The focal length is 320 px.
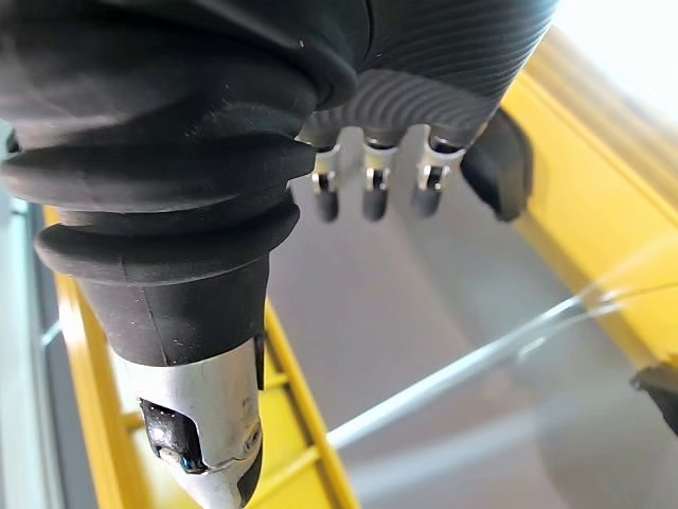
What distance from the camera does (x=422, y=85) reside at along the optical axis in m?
0.093

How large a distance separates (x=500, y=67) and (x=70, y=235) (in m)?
0.111

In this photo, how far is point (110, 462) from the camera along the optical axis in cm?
45.5

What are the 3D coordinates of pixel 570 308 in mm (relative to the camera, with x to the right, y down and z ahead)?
(636, 107, 859)

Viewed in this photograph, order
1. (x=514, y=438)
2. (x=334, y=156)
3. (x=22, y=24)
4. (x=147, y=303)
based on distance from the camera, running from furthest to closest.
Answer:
1. (x=514, y=438)
2. (x=334, y=156)
3. (x=147, y=303)
4. (x=22, y=24)

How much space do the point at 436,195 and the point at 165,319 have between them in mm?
157

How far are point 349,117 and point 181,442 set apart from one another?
0.103 metres

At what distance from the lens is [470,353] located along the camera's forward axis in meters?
0.940

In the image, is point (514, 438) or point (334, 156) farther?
point (514, 438)

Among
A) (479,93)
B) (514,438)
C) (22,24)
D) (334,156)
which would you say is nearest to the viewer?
(22,24)

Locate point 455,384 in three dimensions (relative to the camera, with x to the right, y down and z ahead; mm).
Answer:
(361, 342, 946)

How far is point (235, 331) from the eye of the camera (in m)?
0.074

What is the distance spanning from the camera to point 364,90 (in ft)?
0.304

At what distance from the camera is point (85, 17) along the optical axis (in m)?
0.043

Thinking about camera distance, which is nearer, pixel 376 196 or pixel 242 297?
pixel 242 297

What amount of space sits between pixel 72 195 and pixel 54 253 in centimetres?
1.4

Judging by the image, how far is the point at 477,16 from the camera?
7.5cm

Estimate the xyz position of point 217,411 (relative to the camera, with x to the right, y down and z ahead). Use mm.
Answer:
(-28, 35, 78)

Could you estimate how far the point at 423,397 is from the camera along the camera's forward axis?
38.43 inches

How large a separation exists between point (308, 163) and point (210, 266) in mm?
33

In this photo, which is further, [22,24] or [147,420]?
[147,420]

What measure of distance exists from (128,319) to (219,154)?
38 millimetres

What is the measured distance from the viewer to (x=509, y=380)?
893mm
